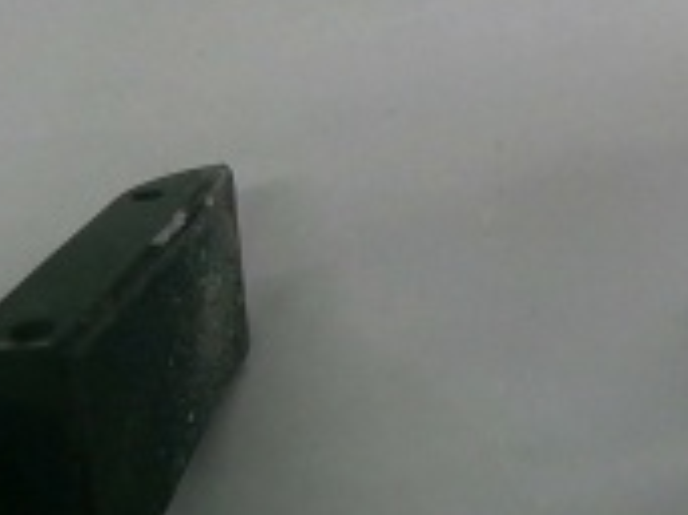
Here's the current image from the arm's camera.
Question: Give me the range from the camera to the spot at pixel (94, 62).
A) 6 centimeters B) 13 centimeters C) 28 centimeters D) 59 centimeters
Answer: B)

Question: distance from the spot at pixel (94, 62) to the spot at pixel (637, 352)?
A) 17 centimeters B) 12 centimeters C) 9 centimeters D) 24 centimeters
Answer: C)

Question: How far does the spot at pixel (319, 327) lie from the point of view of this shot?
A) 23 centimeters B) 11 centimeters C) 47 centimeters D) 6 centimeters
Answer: B)

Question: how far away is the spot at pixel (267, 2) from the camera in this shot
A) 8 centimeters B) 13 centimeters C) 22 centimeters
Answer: B)

